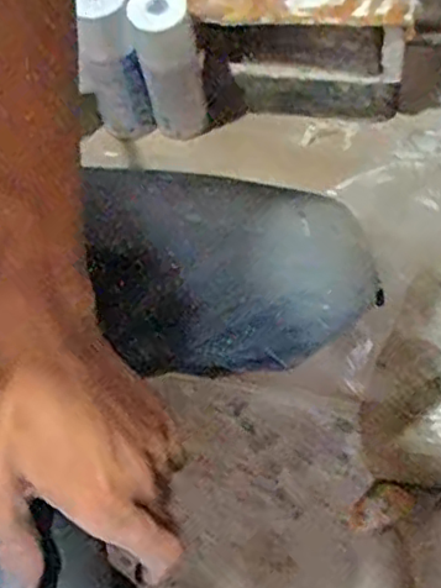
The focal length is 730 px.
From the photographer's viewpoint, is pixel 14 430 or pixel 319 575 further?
pixel 319 575

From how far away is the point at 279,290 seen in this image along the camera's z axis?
47.2 centimetres

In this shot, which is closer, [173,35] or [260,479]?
[260,479]

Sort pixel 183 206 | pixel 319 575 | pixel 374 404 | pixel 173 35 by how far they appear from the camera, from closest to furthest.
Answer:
pixel 183 206, pixel 319 575, pixel 374 404, pixel 173 35

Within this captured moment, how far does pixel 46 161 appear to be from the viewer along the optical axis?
13.90 inches

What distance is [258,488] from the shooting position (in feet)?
2.20

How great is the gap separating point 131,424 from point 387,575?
0.38m

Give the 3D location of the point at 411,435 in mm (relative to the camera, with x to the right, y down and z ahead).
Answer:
(184, 135, 675)

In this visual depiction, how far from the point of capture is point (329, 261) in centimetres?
47.1

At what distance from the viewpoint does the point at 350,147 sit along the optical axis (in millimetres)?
890

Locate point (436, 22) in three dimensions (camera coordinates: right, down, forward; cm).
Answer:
(27.5, -33.9, 95.4)

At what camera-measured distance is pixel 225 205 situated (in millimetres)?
480

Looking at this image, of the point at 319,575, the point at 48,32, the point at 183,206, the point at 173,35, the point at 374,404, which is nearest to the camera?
the point at 48,32

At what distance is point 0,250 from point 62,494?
0.371ft

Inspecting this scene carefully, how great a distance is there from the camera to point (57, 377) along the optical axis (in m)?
0.33

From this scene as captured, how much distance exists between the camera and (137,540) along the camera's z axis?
32.8 cm

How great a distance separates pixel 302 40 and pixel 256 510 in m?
0.53

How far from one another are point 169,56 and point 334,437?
17.70 inches

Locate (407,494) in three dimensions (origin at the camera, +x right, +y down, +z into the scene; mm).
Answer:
(173, 185, 645)

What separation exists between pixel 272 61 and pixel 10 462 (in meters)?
0.66

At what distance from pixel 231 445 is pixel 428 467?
0.19 metres

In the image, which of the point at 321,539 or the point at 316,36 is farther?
the point at 316,36

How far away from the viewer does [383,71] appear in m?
0.84
